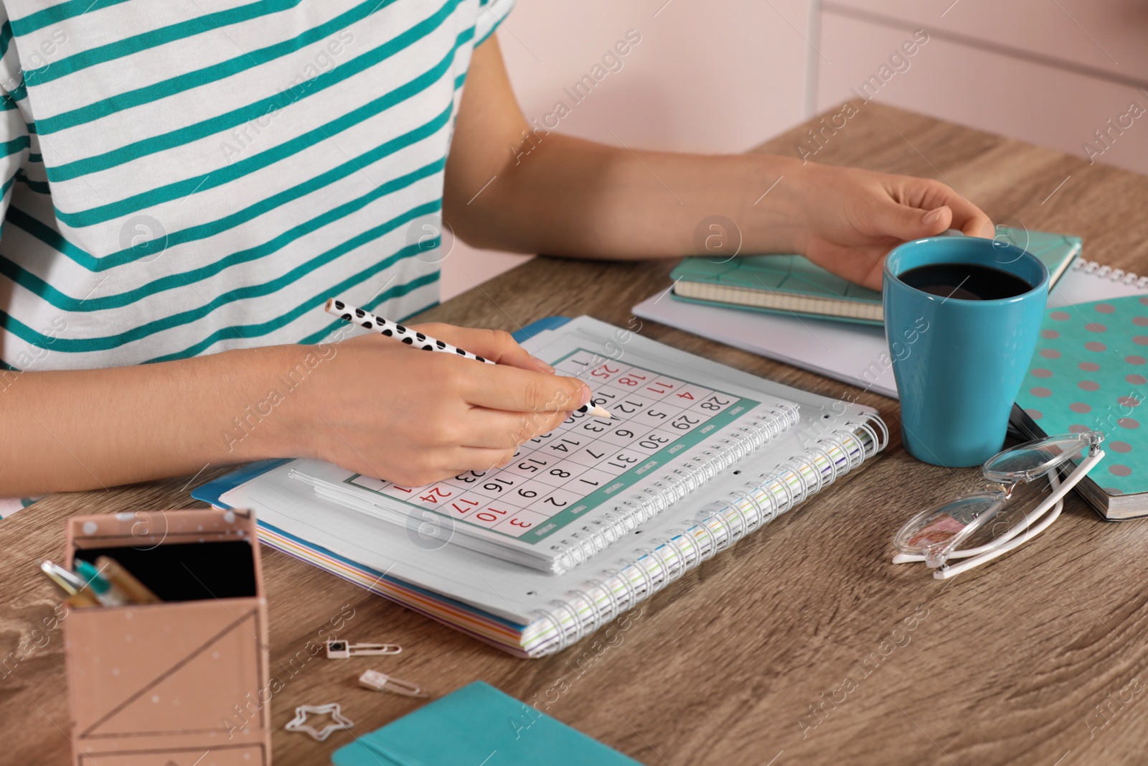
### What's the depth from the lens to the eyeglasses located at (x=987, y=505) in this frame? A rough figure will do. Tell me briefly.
Roughly 84 cm.

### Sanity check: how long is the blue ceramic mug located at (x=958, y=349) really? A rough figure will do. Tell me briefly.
About 12 cm, I think.

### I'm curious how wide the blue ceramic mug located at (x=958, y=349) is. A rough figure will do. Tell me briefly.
Looks like 8 cm.

